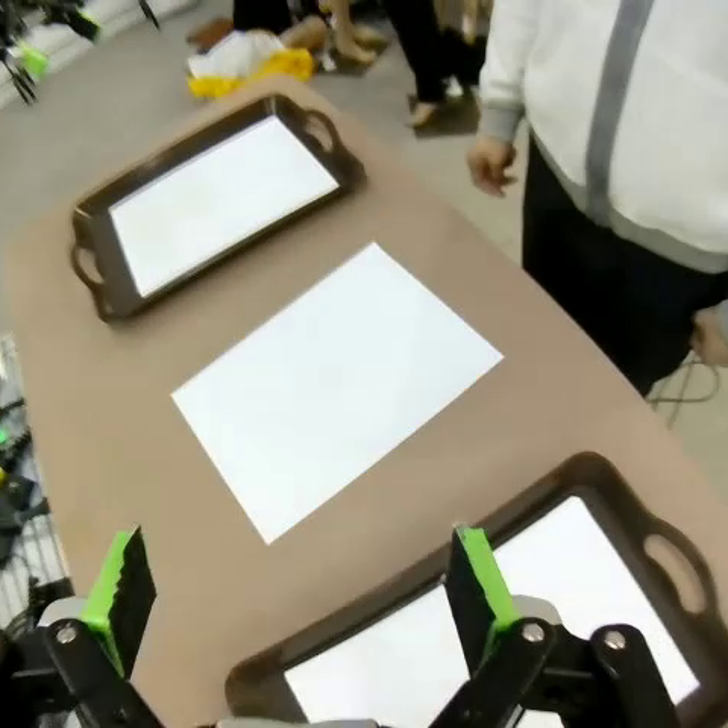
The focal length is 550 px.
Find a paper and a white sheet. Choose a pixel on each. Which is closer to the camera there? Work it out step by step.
Paper: pixel (363, 360), depth: about 56.2 cm
White sheet: pixel (393, 674), depth: about 40.9 cm
Depths: 40.9 < 56.2
Closer to the camera: white sheet
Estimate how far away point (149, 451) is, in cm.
58.3
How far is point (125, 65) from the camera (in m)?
3.139
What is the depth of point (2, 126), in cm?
331.2
